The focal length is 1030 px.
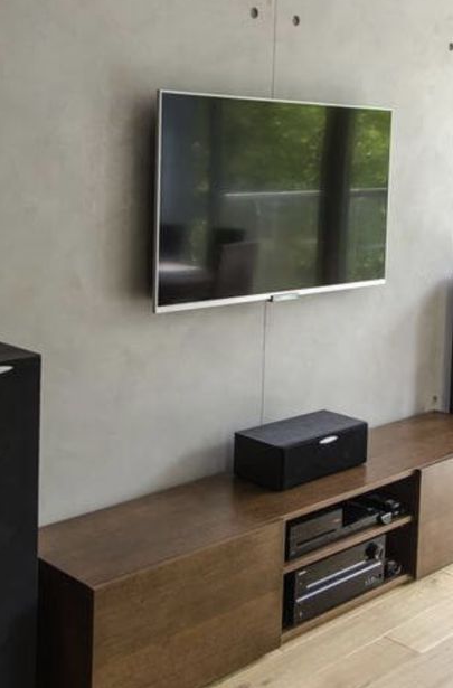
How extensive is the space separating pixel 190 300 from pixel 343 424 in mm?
758

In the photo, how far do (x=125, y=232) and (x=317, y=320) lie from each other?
1.01m

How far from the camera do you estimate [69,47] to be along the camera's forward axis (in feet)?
9.42

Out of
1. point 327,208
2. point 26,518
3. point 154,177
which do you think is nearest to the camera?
point 26,518

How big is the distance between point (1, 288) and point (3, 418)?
49cm

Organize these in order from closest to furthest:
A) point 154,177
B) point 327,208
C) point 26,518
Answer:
point 26,518, point 154,177, point 327,208

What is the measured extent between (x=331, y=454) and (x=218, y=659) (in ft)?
2.62

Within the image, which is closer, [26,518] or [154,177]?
[26,518]

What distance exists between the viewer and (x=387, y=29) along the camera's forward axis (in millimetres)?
3904

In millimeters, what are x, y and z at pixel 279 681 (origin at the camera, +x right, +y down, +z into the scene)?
(152, 958, 3060)

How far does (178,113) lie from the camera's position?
9.96 ft

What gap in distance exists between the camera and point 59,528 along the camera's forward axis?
9.94ft

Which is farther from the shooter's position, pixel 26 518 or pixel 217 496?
pixel 217 496

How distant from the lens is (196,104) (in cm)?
308

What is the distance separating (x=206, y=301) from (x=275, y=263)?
341 millimetres

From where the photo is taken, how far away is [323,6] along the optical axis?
11.9 feet

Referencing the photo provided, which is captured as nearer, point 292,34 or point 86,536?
point 86,536

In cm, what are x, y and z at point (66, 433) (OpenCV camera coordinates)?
(-47, 26, 307)

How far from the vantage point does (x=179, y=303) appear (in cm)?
318

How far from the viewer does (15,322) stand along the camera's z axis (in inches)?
114

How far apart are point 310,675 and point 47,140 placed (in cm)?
172

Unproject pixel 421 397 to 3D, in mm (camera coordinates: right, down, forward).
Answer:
(827, 226, 4405)

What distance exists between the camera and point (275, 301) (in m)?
3.61
